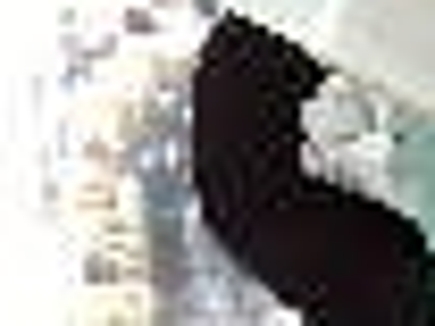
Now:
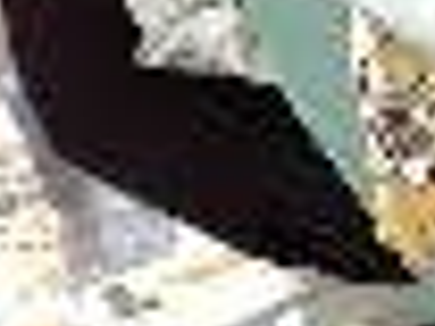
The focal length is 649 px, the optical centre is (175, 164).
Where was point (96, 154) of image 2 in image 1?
[234, 235]
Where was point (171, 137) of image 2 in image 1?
[308, 236]
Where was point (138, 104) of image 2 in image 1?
[283, 203]
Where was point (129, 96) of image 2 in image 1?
[278, 194]
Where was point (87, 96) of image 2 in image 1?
[242, 184]
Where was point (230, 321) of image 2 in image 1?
out of view
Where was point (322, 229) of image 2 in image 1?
out of view
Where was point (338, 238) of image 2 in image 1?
out of view
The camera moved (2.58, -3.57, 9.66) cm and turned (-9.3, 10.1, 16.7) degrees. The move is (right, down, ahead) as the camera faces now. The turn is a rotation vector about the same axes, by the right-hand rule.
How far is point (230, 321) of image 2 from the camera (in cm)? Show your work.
In image 1: out of view, so can't triangulate
Depth by eye ≈ 174.4 cm
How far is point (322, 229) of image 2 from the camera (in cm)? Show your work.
In image 1: out of view, so can't triangulate
Depth by eye ≈ 74.8 cm
